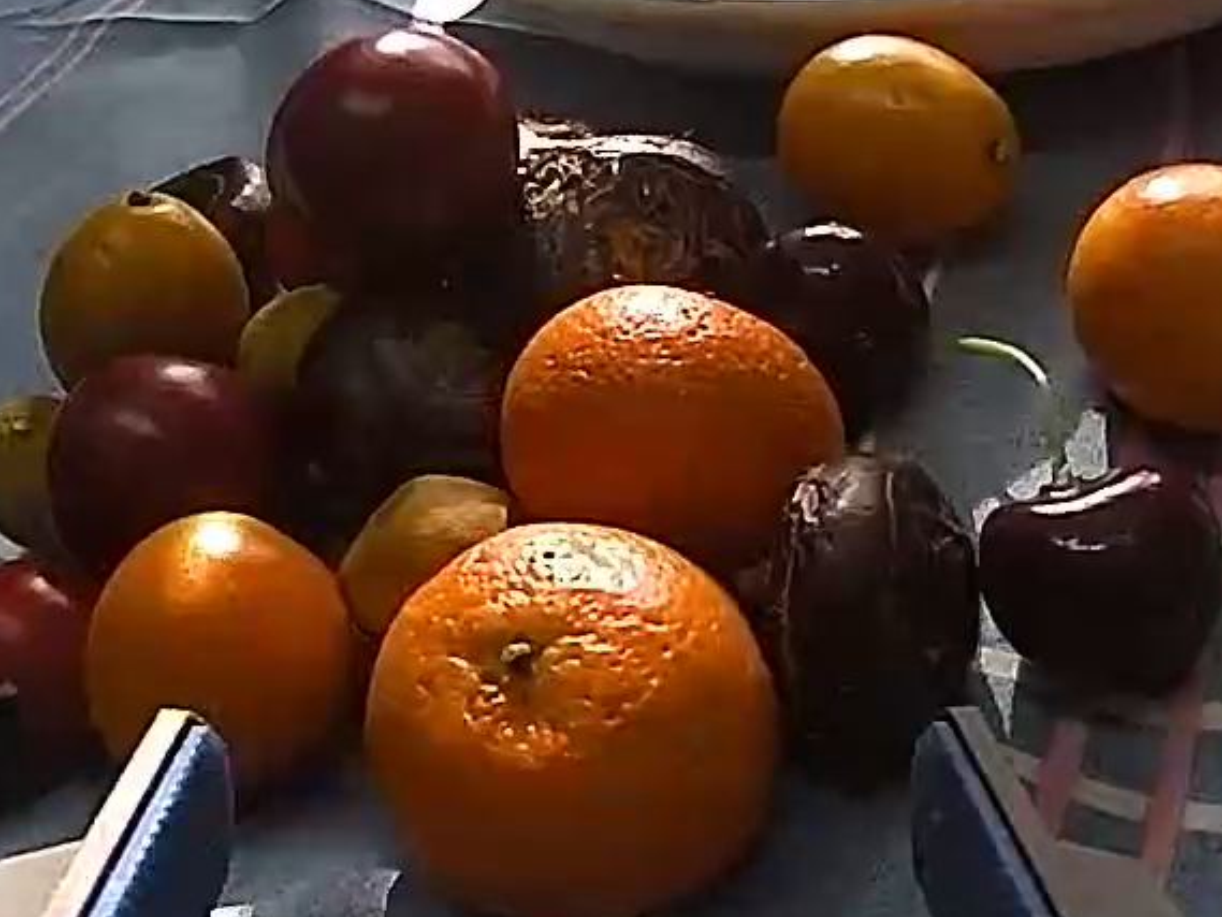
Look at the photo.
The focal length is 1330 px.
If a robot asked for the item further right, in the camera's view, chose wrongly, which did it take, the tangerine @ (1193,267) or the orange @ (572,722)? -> the orange
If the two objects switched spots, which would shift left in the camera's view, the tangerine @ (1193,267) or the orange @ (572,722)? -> the tangerine
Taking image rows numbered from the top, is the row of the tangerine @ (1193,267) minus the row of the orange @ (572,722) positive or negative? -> negative
